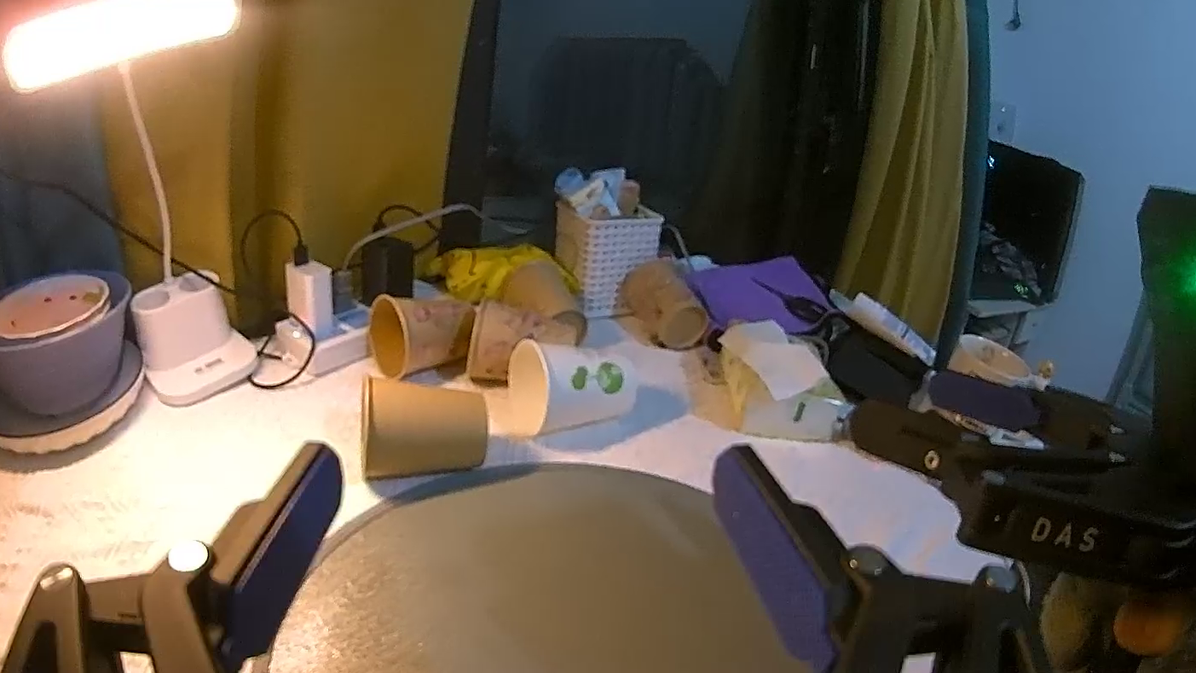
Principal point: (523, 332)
Query: Roughly where is the desk lamp relative to the camera, in mm? Use x forward, y right, z down for the axes and give x, y, z.
Result: (404, -293, 38)
Query: Give the plain brown paper cup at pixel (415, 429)'s coordinates in the camera frame, in mm, with axes x forward, y right, z down.
Result: (311, -66, 71)
